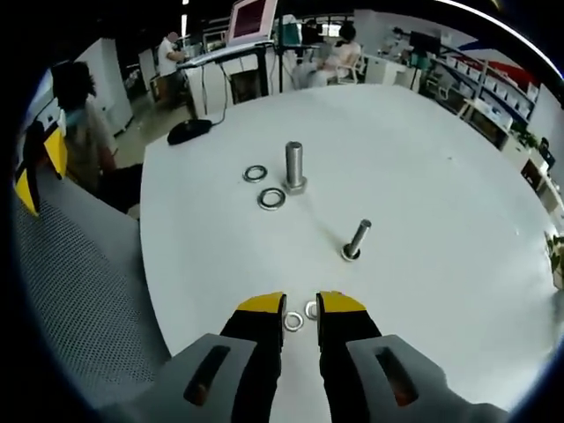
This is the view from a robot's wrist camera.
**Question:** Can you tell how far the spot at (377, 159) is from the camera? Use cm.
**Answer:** Around 29 cm.

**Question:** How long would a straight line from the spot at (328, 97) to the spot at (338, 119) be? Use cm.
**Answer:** Roughly 17 cm in a straight line.

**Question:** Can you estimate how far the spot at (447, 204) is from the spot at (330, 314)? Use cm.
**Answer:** Close to 28 cm.

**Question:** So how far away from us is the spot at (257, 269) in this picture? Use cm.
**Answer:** The depth is 18 cm.

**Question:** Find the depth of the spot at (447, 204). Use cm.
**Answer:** Maybe 23 cm.

